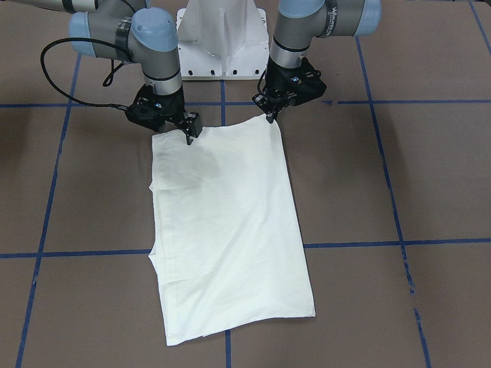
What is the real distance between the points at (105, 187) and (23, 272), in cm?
24.6
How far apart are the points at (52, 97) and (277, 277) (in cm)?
73.6
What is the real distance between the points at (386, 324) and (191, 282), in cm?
41.5
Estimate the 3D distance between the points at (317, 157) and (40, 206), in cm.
66.2
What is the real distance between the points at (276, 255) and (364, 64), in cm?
62.5
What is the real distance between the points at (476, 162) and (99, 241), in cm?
93.8
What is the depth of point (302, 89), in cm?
74.9
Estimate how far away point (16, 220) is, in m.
0.842
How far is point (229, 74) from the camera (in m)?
1.025
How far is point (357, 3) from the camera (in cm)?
68.7
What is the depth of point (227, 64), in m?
1.013
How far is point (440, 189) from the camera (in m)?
0.921
